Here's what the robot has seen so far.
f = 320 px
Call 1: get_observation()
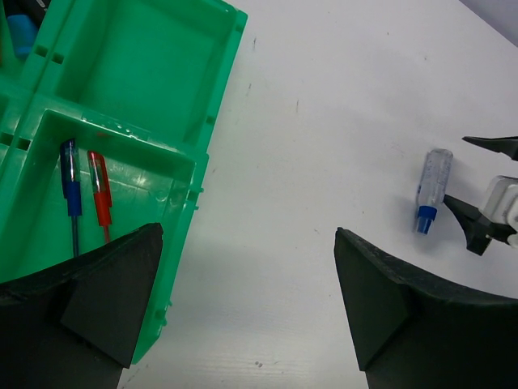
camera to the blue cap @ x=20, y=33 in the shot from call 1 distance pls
Its depth is about 25.5 cm.
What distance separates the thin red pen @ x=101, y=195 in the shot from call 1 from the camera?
Roughly 27.1 cm from the viewpoint.
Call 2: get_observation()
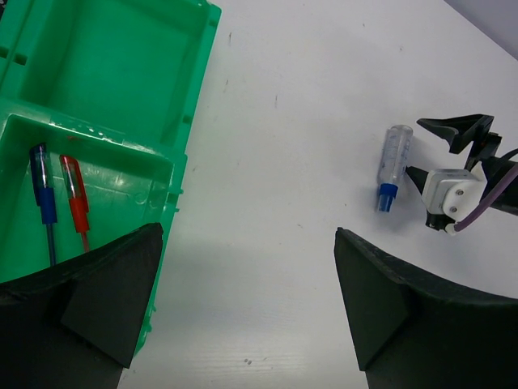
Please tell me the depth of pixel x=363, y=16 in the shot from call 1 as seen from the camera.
44.5 cm from the camera.
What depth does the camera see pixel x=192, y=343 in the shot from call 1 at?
Roughly 31.2 cm.
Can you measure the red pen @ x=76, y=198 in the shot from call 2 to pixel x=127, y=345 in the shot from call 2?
Close to 18.8 cm.
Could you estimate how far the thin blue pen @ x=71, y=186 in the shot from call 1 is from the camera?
Depth: 26.3 cm.
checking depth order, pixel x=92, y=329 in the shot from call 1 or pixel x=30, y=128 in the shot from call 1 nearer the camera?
That's pixel x=92, y=329 in the shot from call 1.
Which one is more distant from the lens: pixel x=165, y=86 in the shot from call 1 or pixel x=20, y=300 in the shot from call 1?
Pixel x=165, y=86 in the shot from call 1 sits farther back.
